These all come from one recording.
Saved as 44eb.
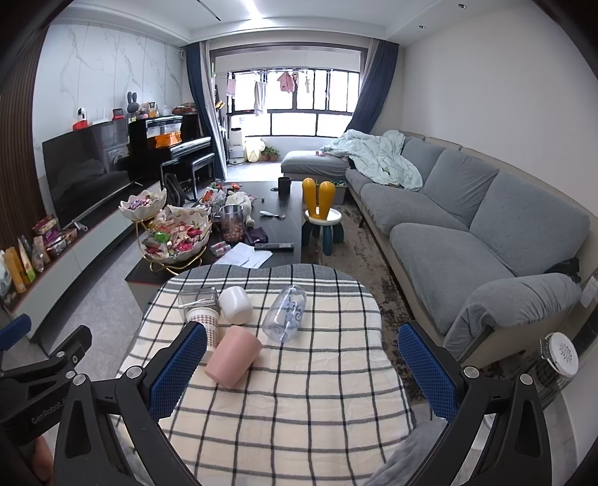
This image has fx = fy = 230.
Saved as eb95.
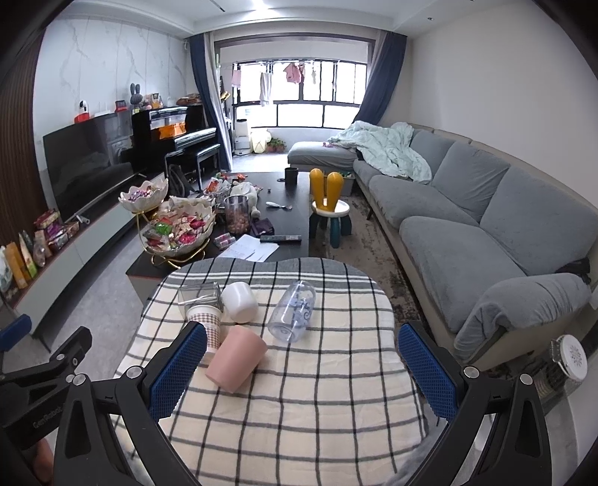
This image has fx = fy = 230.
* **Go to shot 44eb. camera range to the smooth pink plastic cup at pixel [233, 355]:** 0.36 metres.
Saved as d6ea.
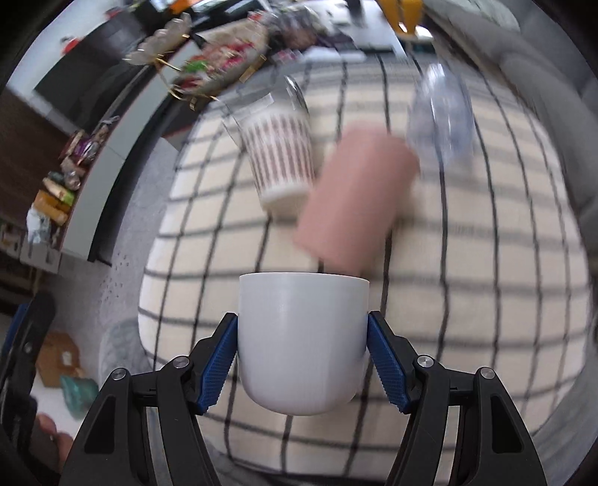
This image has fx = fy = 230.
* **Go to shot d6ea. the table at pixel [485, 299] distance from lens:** 0.15 metres.
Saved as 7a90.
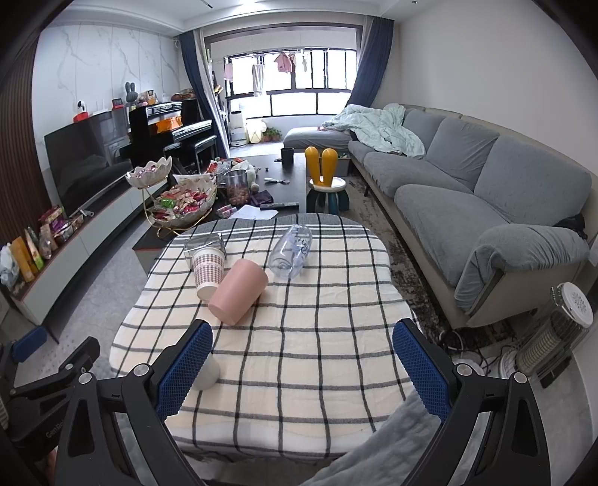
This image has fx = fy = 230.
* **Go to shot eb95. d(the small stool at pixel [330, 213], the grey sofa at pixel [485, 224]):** 1.02 metres.
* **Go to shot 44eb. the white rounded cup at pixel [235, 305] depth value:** 0.46 metres.
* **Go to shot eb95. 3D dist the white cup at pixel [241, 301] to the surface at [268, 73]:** 4.50 metres.
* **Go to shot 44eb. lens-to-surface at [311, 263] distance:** 1.53 metres.
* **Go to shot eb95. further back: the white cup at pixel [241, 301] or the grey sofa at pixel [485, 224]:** The grey sofa.
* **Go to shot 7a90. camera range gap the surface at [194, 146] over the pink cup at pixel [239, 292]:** 1.92 metres.
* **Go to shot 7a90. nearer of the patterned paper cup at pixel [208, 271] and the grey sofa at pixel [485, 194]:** The patterned paper cup.
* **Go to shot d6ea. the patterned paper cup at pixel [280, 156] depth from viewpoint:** 0.18 metres.
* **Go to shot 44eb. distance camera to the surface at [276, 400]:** 0.35 metres.
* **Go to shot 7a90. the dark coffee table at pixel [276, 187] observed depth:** 1.10 metres.
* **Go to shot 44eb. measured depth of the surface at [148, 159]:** 1.89 metres.
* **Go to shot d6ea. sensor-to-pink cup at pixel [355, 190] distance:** 0.14 metres.
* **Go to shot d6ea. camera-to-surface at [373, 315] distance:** 0.10 metres.
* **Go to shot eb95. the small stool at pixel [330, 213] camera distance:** 1.44 metres.
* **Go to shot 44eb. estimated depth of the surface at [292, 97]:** 3.78 metres.
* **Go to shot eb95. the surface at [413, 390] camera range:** 0.33 metres.
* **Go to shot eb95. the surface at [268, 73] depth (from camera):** 3.22 metres.
